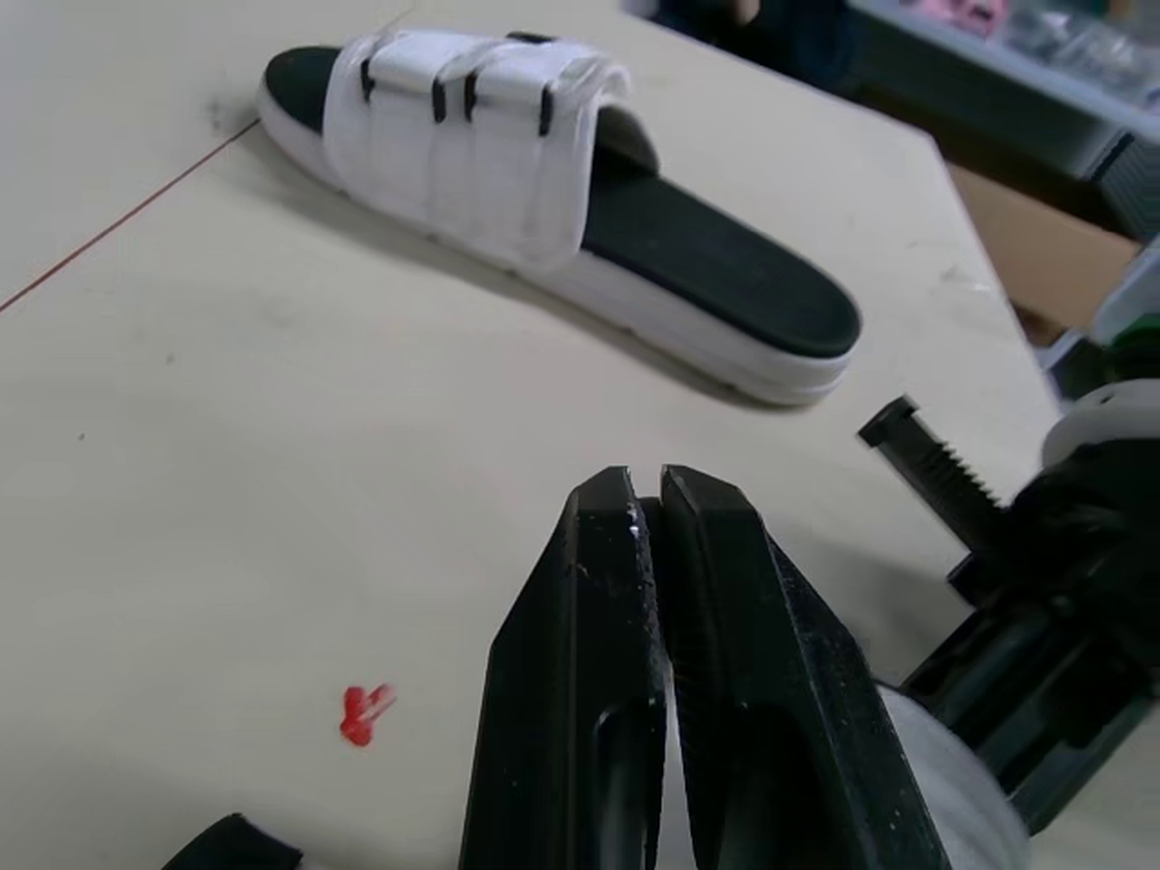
The width of the floppy strap is 10 cm.
The floppy strap and the black insole differ in depth, and the closer of them is the floppy strap.
The black insole at x=646, y=227 lies at a distance from the floppy strap at x=461, y=135 of about 8 cm.
